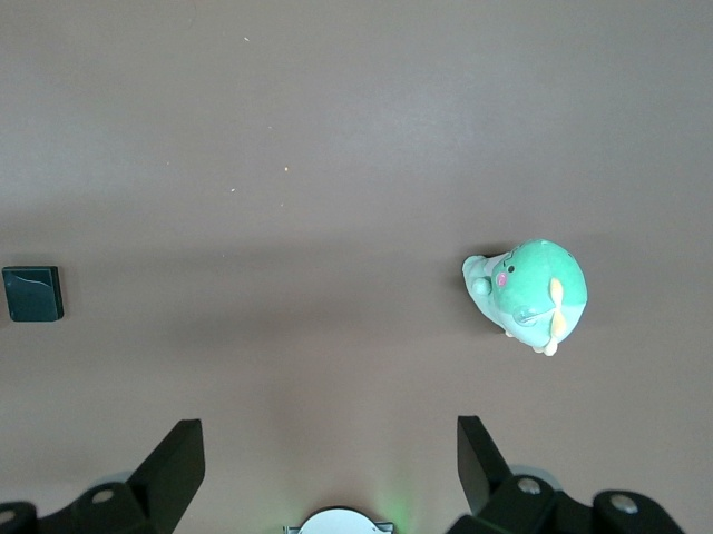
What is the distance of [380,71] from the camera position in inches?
22.84

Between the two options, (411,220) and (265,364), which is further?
(265,364)

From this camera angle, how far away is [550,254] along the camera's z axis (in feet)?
1.540

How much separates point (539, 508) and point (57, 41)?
75.1 centimetres

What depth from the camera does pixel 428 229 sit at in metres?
0.626

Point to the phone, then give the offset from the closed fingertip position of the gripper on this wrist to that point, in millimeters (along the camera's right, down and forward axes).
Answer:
(30, 293), offset (-478, -23, 471)

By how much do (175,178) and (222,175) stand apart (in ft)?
0.223

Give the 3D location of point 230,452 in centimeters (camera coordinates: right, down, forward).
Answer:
(-21.4, 30.4, 70.9)

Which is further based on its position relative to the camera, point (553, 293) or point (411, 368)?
point (411, 368)

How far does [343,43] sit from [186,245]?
36.0 centimetres

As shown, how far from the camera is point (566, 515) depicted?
99mm

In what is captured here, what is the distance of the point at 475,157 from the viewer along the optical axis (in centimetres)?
60.3

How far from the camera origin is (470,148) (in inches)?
23.64

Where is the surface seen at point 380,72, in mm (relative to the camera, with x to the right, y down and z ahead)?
(29, -265, 581)

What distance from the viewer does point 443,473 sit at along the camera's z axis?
713 millimetres

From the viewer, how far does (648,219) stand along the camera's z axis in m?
0.618

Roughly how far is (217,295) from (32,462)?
17.52 inches

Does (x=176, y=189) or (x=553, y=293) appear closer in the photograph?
(x=553, y=293)
